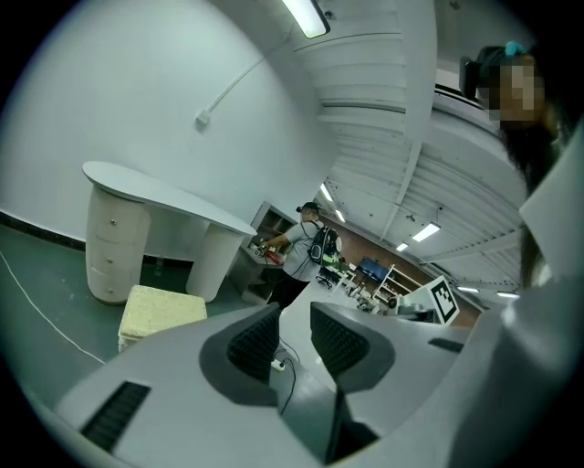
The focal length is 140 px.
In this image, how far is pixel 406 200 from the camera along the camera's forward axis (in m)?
2.14

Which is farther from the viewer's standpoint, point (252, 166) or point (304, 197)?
point (304, 197)

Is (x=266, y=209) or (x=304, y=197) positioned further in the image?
(x=304, y=197)

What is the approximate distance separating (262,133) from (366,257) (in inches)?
191.65

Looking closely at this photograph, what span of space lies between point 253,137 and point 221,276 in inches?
49.60

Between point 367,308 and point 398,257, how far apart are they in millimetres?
2107

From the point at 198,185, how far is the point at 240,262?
3.168 feet

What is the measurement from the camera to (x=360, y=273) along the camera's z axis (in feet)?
15.23

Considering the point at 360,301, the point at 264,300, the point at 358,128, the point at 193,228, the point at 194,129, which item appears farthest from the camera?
the point at 360,301

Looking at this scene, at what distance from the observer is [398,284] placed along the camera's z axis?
4011mm

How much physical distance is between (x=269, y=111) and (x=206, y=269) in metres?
1.51

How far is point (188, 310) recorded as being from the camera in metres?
0.46

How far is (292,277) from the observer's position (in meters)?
1.44

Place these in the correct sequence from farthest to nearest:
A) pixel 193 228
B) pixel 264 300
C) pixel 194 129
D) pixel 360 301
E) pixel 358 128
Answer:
pixel 360 301, pixel 264 300, pixel 358 128, pixel 193 228, pixel 194 129

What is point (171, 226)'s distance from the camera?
3.143ft

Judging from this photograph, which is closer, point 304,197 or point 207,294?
point 207,294

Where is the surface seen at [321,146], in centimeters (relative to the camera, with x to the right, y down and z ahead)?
(44.3, -131.2, 184.6)

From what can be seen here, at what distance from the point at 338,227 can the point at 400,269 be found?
271.8cm

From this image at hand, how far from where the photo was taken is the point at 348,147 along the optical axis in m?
1.98

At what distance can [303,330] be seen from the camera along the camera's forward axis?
5.704 ft

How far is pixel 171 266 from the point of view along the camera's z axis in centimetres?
105.9

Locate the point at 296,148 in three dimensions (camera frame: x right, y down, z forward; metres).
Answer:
(0.049, -1.048, 1.532)

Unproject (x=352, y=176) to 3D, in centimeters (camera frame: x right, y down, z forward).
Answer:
(131.1, -123.9, 272.3)
